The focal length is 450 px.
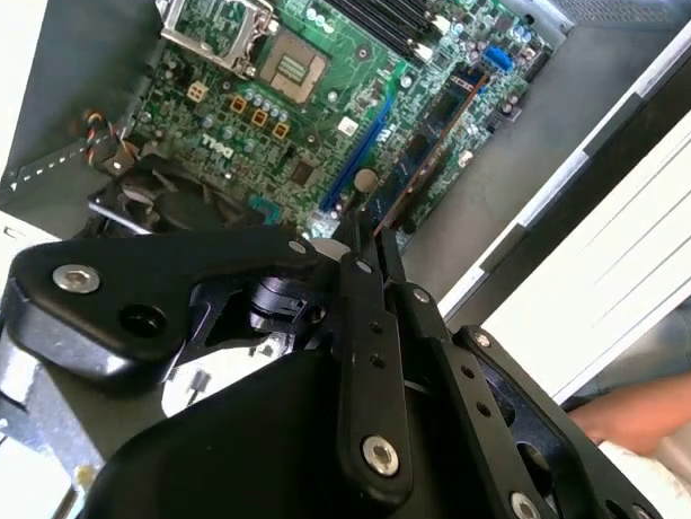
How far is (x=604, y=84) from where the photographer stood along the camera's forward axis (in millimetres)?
257

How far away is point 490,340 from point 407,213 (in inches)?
10.85

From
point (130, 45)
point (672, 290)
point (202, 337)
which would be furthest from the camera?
point (672, 290)

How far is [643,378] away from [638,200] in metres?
0.479

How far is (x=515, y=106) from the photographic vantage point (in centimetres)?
34.0

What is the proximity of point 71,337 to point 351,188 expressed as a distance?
0.327 meters

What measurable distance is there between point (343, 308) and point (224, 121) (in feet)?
0.981

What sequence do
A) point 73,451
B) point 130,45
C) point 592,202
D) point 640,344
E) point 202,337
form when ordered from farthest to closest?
point 640,344
point 130,45
point 592,202
point 202,337
point 73,451

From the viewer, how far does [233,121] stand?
1.155ft

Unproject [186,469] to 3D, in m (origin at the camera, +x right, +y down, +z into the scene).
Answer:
(-0.020, 0.026, 0.055)

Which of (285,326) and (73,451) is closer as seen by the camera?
(73,451)

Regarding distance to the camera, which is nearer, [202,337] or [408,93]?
[202,337]

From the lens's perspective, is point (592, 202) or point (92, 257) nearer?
point (92, 257)

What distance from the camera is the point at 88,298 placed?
0.220ft

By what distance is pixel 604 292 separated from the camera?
1.474 ft

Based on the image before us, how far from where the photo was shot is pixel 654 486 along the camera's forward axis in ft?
1.676

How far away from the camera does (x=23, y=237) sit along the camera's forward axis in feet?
0.742

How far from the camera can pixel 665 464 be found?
0.531 metres

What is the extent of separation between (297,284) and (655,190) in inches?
16.21

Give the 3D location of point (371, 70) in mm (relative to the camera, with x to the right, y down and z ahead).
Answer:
(20, -142, 334)

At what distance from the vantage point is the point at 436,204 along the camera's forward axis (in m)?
0.387

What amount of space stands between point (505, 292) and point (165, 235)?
7.87 inches

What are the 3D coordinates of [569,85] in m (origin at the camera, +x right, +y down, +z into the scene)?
(0.149, -0.115, 0.290)
